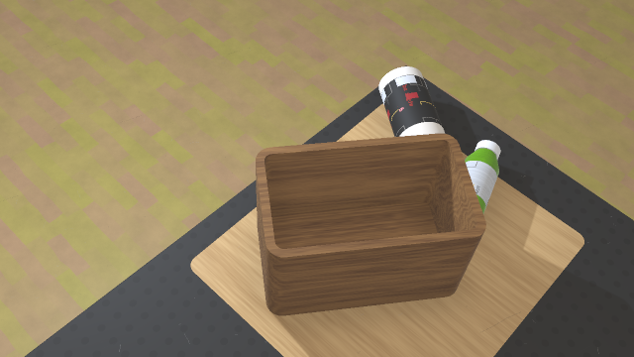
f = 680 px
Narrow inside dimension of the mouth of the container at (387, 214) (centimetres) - 11.2 cm
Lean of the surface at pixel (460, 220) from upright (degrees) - 0 degrees
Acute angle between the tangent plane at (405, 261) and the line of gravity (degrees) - 0 degrees
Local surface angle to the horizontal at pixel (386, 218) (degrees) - 0 degrees
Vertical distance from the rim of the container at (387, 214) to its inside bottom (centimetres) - 11.7 cm
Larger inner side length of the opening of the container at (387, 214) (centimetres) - 19.7 cm
